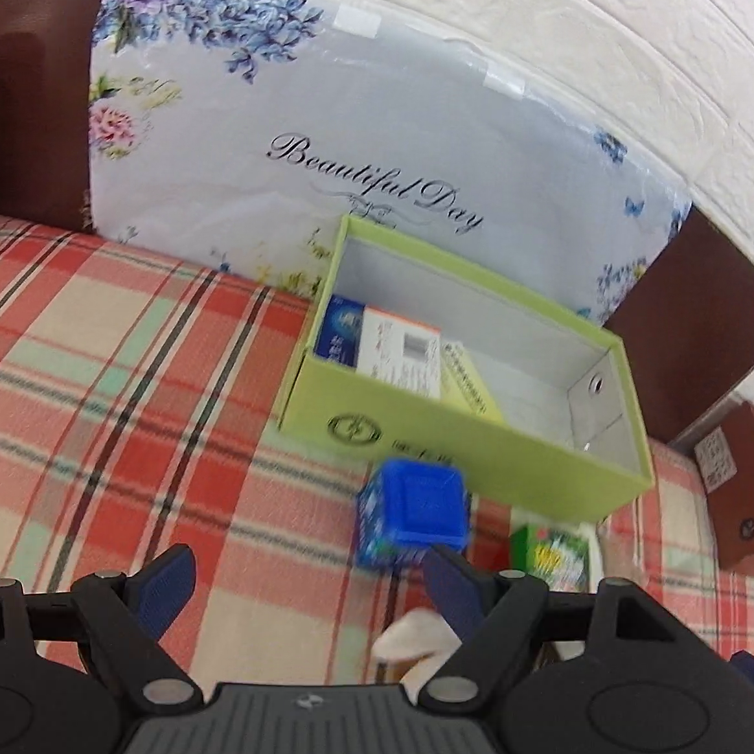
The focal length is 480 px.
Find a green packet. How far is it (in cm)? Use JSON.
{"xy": [552, 556], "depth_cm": 27.7}
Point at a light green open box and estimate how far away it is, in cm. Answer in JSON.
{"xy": [452, 436], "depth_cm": 29.5}
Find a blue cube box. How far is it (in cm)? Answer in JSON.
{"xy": [412, 510], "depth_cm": 26.8}
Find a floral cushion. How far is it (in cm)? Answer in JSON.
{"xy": [315, 138], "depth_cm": 30.3}
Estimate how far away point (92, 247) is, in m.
0.388
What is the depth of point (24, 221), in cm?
39.2
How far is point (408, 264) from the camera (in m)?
0.370
